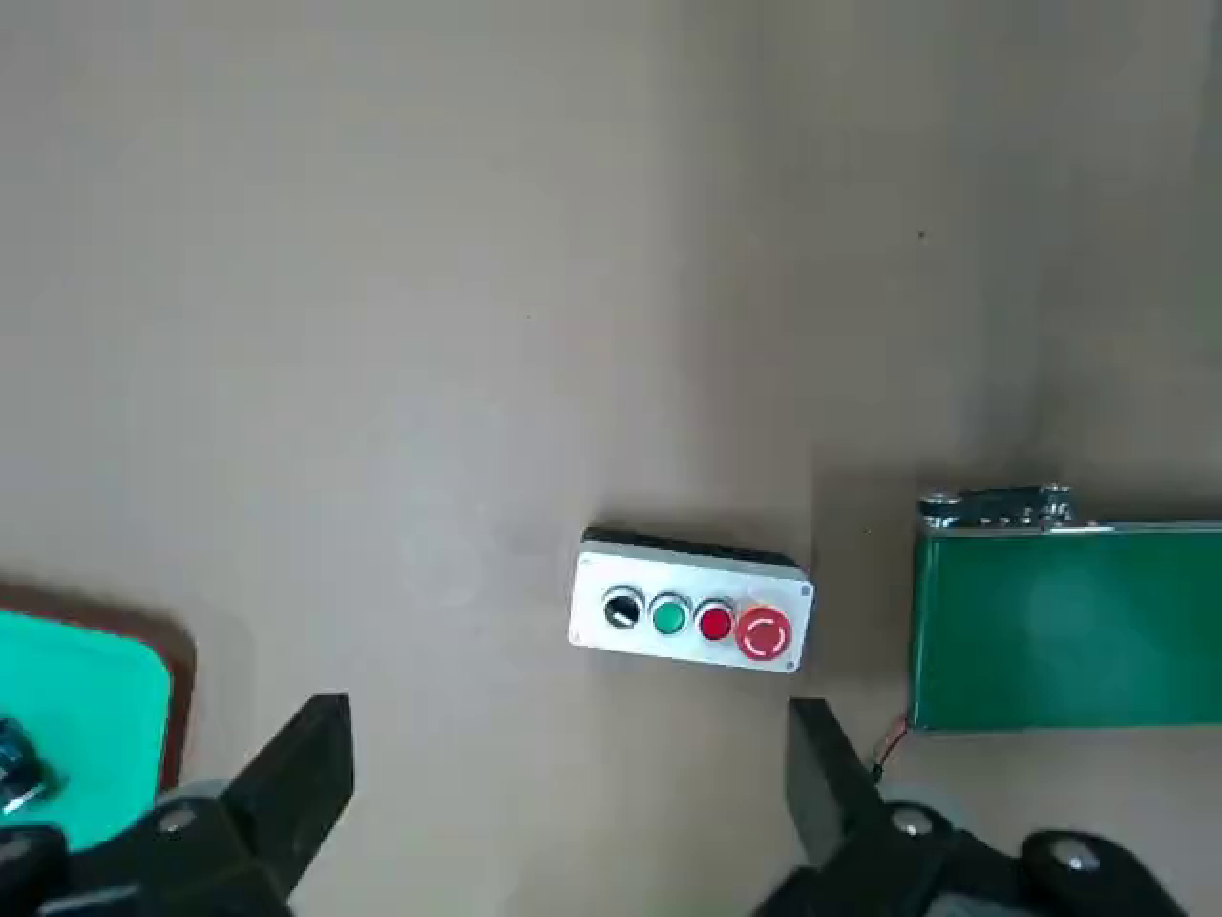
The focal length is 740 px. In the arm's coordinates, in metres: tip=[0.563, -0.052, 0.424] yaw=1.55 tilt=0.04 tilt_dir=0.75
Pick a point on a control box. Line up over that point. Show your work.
Control box: at (690, 608)
Going straight down, the gripper lands at: (597, 449)
Offset right in the image ≈ 0.065 m
Offset up in the image ≈ -0.106 m
Image right, in the arm's axes = (cos(yaw), sin(yaw)) = (cos(1.55), sin(1.55)) = (0.021, 1.000)
Image up, in the arm's axes = (-sin(yaw), cos(yaw)) = (-1.000, 0.021)
Move = offset right * image right + offset up * image up = 0.065 * (0.021, 1.000) + (-0.106) * (-1.000, 0.021) = (0.107, 0.063) m
Target = tip + move = (0.563, -0.052) + (0.107, 0.063) = (0.670, 0.011) m
Distance to move = sqrt(0.107^2 + 0.063^2) = 0.124 m
Lined up before moving (within 0.02 m)? 0.124 >= 0.02, so no
